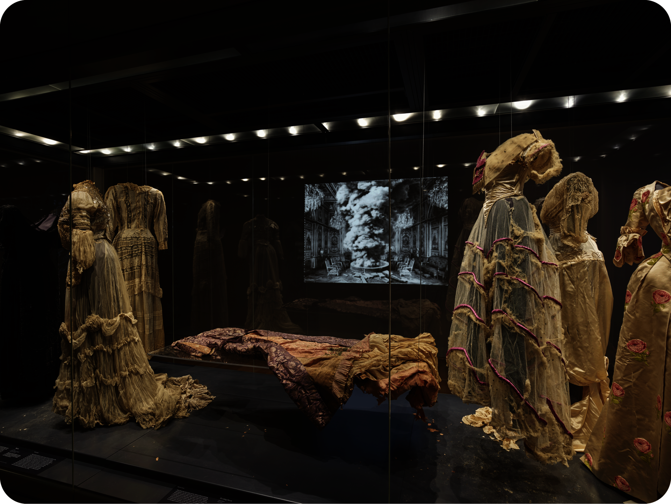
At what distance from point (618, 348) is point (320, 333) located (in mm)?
1462

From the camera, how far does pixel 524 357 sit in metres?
1.23

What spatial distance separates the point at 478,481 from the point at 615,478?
0.61 m

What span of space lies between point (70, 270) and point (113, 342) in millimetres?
593

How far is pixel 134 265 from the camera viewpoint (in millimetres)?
2189

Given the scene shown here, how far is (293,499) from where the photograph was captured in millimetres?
1362

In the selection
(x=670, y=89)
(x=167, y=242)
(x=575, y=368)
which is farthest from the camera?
(x=167, y=242)

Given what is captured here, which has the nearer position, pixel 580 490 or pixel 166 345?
pixel 580 490

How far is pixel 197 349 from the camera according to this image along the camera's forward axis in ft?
6.21

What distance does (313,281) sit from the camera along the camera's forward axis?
164 cm

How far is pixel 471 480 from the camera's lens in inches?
57.9

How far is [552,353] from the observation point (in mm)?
1243

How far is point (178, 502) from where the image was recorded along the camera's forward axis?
1389 millimetres

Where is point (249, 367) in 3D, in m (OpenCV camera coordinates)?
(-0.58, 0.77, 2.04)

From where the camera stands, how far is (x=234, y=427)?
1879 millimetres

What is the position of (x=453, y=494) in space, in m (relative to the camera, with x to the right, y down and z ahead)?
(0.54, 1.11, 1.39)

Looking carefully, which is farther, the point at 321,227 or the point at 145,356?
the point at 145,356

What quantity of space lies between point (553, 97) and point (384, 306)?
130 centimetres

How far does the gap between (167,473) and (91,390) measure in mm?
894

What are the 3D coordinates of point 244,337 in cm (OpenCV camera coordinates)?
(-55, 52, 182)

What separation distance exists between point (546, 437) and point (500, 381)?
0.85 ft

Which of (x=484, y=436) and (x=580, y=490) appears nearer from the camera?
(x=580, y=490)

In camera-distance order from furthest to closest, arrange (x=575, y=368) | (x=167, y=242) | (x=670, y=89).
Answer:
(x=167, y=242) > (x=575, y=368) > (x=670, y=89)
